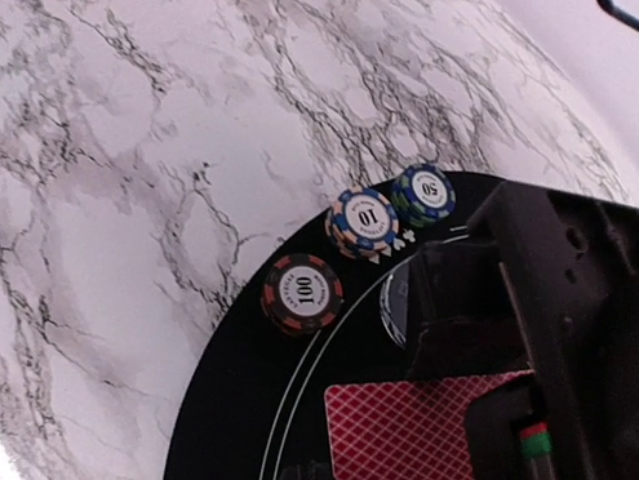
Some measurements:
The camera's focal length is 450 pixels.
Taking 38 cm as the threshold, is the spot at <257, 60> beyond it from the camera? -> no
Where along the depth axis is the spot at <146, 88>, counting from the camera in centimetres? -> 26.3 cm
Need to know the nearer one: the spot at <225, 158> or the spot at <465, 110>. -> the spot at <225, 158>
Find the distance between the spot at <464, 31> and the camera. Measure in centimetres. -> 43.3 cm
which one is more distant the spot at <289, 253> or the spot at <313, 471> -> the spot at <289, 253>
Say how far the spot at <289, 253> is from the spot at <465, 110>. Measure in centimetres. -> 22.4 cm
